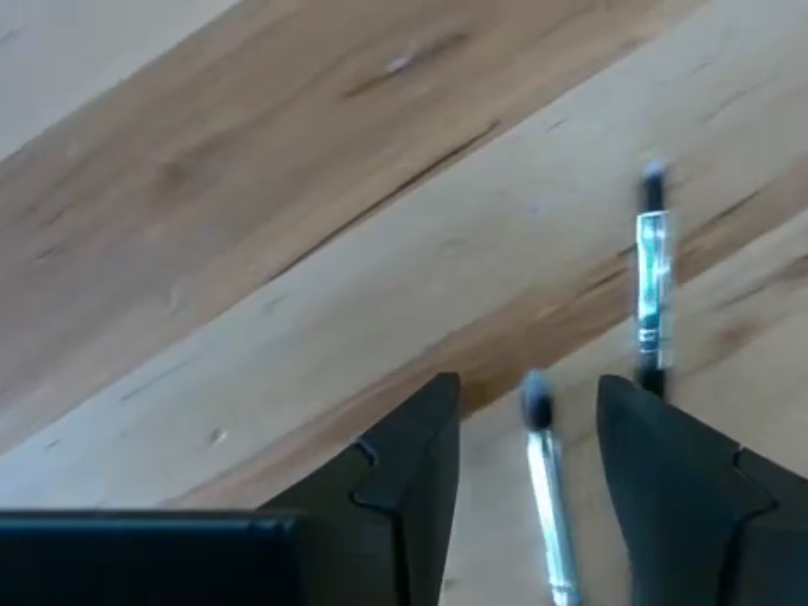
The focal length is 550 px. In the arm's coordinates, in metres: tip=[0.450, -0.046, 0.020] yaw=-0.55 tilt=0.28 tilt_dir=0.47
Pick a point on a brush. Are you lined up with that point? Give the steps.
Brush: pixel (542, 489)
Going straight down, the gripper lands at: (523, 400)
Offset right in the picture ≈ 0.005 m
Offset up in the picture ≈ -0.019 m
Picture right, in the arm's axes = (cos(yaw), sin(yaw)) = (cos(-0.55), sin(-0.55)) = (0.853, -0.523)
Picture up, in the arm's axes = (-sin(yaw), cos(yaw)) = (0.523, 0.853)
Move = offset right × picture right + offset up × picture up = 0.005 × (0.853, -0.523) + (-0.019) × (0.523, 0.853) = (-0.006, -0.019) m
Target = tip + move = (0.450, -0.046) + (-0.006, -0.019) = (0.444, -0.065) m
Length of the move = √((-0.006)² + (-0.019)²) = 0.01992 m
Lined up (within 0.02 m)? 0.01992 < 0.02, so yes
